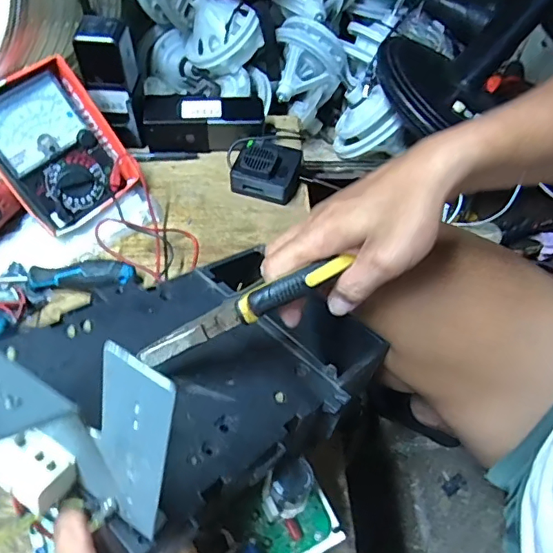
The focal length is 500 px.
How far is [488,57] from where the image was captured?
0.72 metres

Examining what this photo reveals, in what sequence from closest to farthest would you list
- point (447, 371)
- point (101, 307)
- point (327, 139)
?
point (101, 307) → point (447, 371) → point (327, 139)

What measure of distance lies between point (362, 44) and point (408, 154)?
1.990ft

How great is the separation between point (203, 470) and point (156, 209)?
404mm

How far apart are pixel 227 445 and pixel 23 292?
340mm

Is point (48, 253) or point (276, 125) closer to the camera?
point (48, 253)

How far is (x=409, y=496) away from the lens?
0.77m

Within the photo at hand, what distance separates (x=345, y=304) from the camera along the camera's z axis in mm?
361

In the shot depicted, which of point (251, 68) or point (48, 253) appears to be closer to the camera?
point (48, 253)

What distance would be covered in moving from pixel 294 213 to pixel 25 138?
0.32 m

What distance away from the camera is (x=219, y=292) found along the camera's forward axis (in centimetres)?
44.6

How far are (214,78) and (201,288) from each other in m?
0.56

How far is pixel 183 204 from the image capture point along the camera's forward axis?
64.6 centimetres

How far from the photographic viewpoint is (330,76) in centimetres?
86.2

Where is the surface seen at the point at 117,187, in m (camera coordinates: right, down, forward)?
(-0.191, -0.108, 0.607)

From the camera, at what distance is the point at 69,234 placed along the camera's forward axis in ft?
1.94

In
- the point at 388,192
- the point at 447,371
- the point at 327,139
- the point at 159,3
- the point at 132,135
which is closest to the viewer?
the point at 388,192

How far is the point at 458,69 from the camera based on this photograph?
2.532 feet

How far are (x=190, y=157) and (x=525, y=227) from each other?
1.925ft

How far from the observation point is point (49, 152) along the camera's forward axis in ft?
1.84

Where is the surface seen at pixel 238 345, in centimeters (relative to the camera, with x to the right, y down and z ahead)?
(-3.0, 5.5, 39.6)

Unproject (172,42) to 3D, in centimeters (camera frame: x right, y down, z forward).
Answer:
(-18.0, -40.5, 87.1)

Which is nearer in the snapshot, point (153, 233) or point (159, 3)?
point (153, 233)
